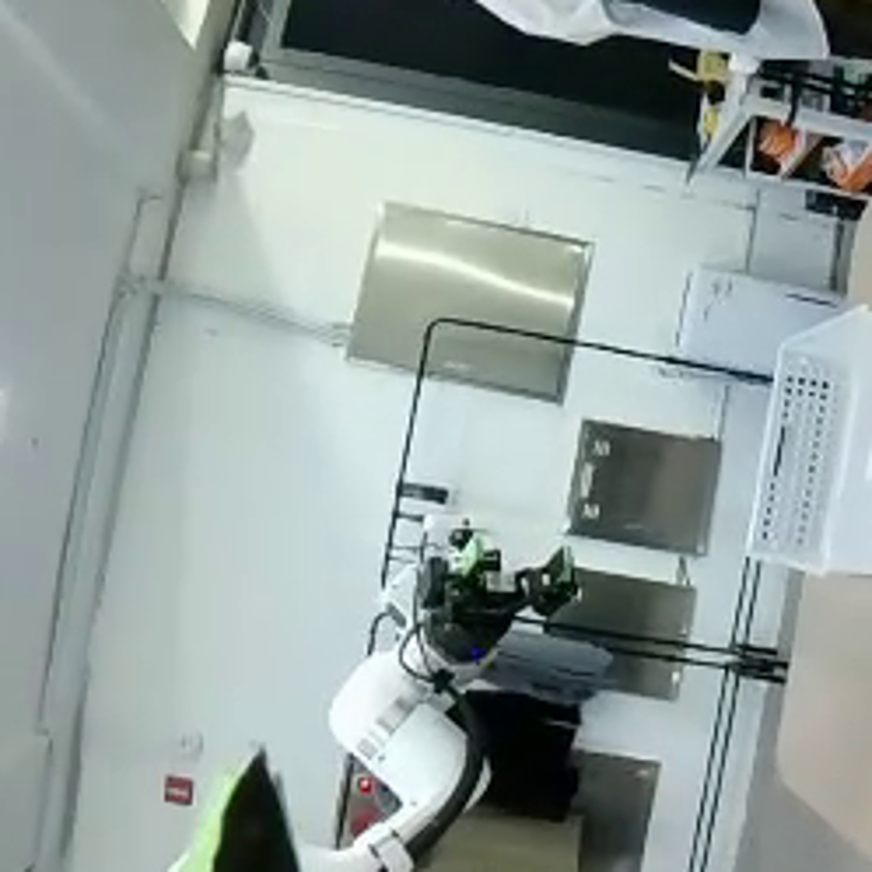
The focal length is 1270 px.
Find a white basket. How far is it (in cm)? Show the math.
Location: (849, 439)
Endpoints: (829, 571), (869, 311)
Size in pixels = √((869 - 829)² + (571 - 311)²) = 263 px
Physical size ≈ 19.6 cm
Depth = focal length · physical size / size in pixels = 1270 · 19.6 / 263 = 94.6 cm
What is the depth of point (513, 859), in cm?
394.0
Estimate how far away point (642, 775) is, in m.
4.254
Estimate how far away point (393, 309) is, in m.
4.252
